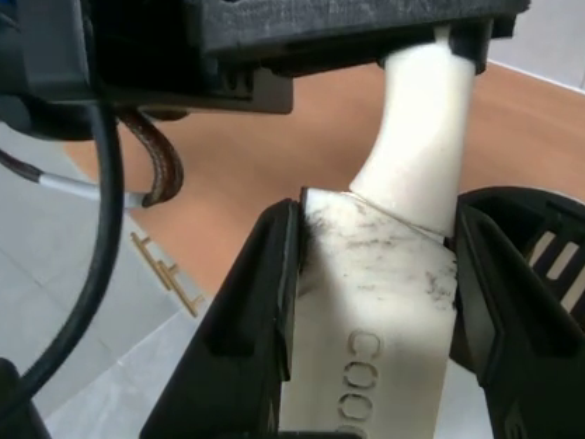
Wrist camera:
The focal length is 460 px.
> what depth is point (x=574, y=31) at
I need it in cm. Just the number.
60.8
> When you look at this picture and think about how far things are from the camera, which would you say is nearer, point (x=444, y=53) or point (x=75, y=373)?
point (x=444, y=53)
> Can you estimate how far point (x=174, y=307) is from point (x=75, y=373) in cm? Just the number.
31.5
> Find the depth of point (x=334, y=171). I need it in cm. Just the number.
62.7
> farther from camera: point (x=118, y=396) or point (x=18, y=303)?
point (x=118, y=396)
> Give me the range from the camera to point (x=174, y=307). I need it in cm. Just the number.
144.4
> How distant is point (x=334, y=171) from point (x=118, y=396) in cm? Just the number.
109.2
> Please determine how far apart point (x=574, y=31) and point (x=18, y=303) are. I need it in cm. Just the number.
123.1
